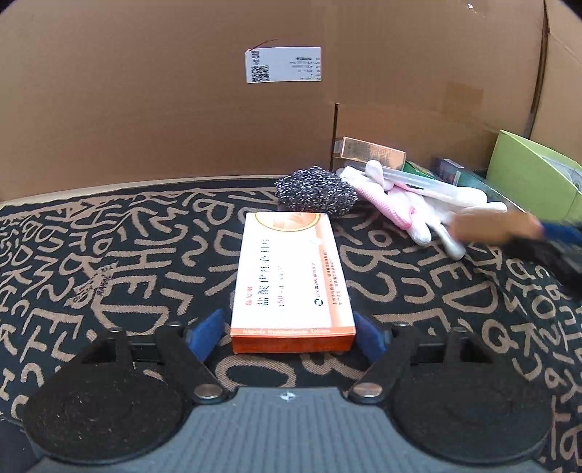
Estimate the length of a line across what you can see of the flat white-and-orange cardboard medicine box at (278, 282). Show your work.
True size: about 6.1 cm
Opposite edges: (236, 283), (345, 281)
Apparent size = sqrt((345 - 236)^2 + (283 - 281)^2) = 109 px
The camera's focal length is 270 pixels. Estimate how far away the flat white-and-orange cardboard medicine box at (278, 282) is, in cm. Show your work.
Depth = focal length * true size / apparent size = 270 * 6.1 / 109 = 15.1 cm
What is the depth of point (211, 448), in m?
0.04
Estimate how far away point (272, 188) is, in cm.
29.3
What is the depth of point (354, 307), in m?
0.17
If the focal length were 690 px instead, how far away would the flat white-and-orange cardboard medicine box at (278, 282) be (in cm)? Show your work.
Depth = focal length * true size / apparent size = 690 * 6.1 / 109 = 38.6 cm
